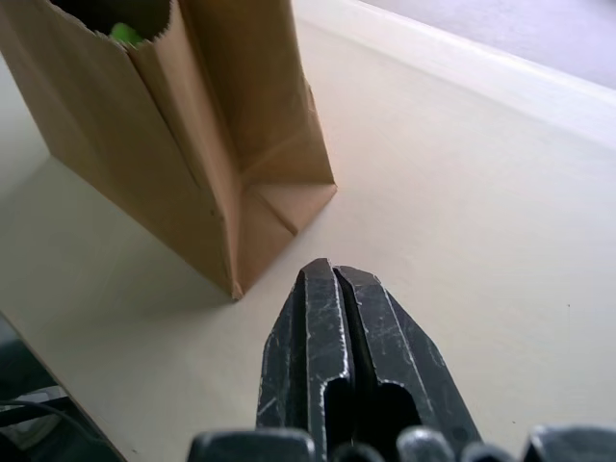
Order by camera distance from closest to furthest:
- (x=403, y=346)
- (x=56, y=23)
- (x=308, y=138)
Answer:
1. (x=403, y=346)
2. (x=56, y=23)
3. (x=308, y=138)

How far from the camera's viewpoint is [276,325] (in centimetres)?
7.1

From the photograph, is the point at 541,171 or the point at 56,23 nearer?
the point at 56,23

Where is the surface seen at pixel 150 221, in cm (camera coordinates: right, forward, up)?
(-9.1, 22.6, 0.5)

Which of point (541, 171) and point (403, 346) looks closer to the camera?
point (403, 346)

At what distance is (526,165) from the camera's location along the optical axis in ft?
0.791

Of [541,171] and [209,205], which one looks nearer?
[209,205]

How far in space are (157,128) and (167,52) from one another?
1.27 inches

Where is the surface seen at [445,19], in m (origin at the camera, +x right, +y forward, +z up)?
(0.121, 0.319, 0.180)

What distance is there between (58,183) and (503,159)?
30.5 cm

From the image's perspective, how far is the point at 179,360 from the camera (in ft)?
0.636

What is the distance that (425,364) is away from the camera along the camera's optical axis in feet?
0.206

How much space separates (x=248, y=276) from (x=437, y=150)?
0.489 ft

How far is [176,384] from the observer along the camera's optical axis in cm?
18.7

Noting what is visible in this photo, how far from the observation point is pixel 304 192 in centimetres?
23.8

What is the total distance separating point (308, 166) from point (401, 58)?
0.471 feet

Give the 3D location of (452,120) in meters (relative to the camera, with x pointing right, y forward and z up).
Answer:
(0.105, 0.265, 0.077)

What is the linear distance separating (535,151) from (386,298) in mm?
228

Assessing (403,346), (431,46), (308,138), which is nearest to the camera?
(403,346)

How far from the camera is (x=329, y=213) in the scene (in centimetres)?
23.4

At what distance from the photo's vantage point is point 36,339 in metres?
0.206

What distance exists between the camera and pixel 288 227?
228 millimetres

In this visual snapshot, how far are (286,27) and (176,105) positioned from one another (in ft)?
0.185
